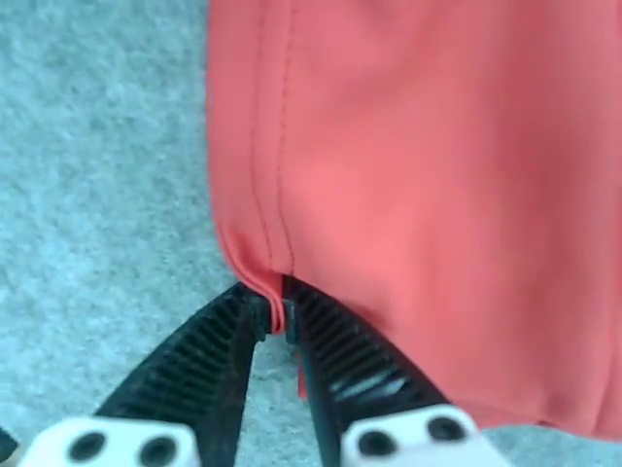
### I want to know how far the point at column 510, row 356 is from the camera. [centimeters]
11.8 centimeters

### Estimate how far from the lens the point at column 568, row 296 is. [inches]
4.2 inches

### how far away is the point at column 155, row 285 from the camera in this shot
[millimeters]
120 millimeters

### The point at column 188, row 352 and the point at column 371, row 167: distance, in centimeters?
5.7 centimeters

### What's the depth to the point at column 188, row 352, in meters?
0.096 meters

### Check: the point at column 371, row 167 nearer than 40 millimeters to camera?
No

